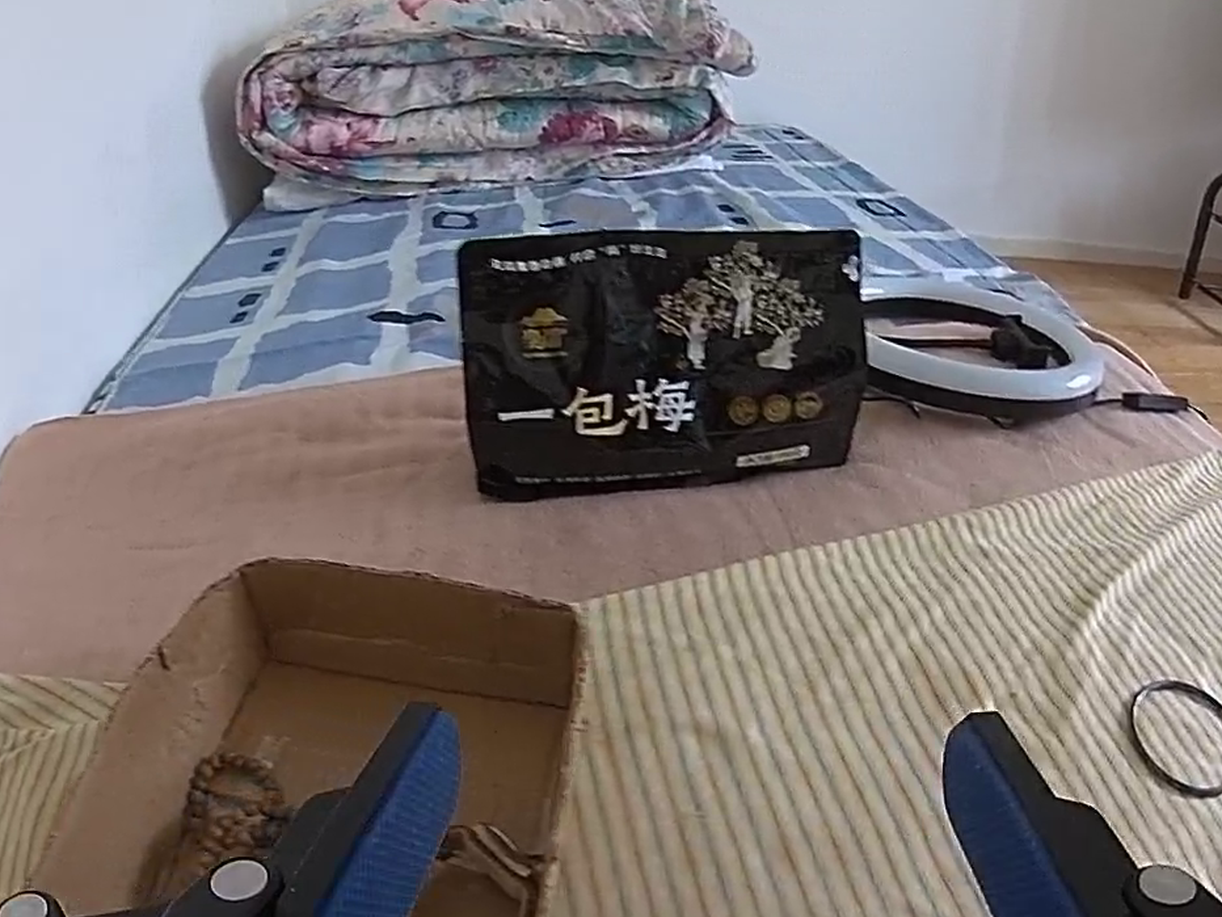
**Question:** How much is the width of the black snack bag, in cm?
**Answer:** 14.7

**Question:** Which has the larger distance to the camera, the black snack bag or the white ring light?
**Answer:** white ring light

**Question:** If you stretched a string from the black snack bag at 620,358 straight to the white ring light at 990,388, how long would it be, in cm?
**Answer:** 26.7

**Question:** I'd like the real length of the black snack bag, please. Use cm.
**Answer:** 23.1

